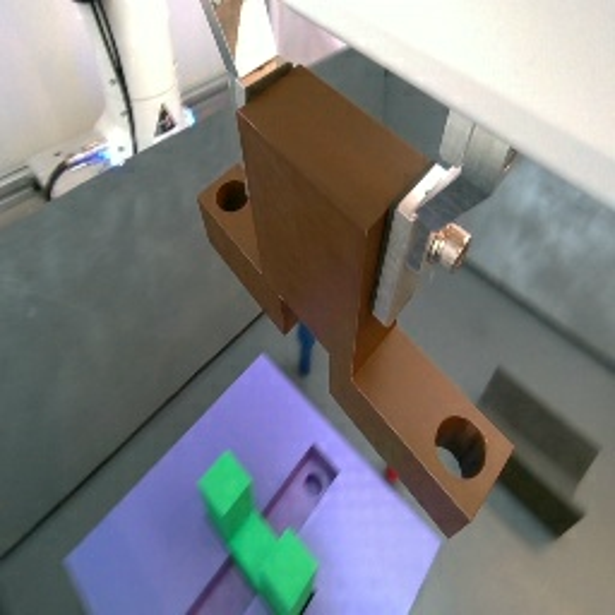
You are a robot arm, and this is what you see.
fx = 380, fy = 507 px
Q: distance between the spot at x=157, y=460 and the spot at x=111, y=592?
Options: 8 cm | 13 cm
13 cm
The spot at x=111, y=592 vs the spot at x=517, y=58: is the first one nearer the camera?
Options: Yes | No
No
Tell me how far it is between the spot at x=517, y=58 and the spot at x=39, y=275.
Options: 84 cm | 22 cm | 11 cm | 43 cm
43 cm
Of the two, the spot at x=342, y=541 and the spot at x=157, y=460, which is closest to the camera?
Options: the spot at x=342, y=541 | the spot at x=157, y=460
the spot at x=342, y=541
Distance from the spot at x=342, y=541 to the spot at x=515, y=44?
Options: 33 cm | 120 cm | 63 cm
33 cm
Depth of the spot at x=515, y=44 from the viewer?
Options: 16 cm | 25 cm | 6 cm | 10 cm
6 cm
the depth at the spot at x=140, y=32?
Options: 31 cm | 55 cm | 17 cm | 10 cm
55 cm
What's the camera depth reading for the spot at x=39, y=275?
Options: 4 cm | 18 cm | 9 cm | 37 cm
37 cm
